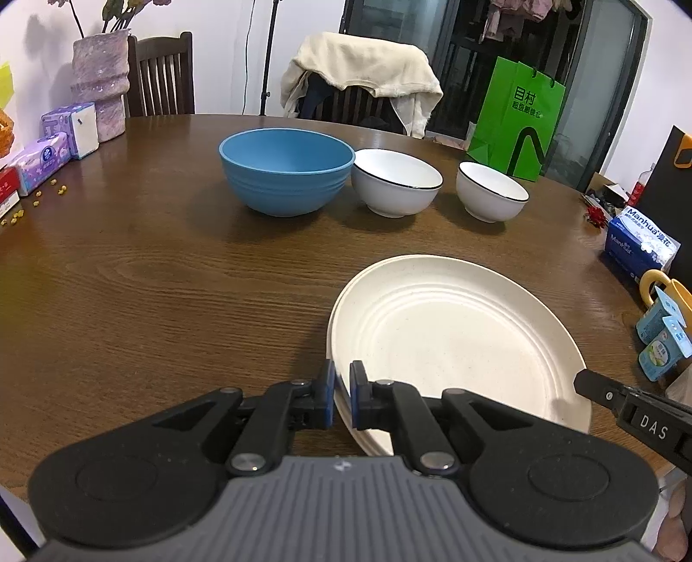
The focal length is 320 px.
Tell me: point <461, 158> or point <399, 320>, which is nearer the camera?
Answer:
point <399, 320>
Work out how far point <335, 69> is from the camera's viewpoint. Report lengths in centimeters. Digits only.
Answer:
115.3
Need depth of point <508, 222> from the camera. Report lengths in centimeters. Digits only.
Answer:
46.5
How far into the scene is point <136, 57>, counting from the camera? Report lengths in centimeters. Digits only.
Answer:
58.6
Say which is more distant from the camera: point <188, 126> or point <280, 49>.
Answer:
point <280, 49>
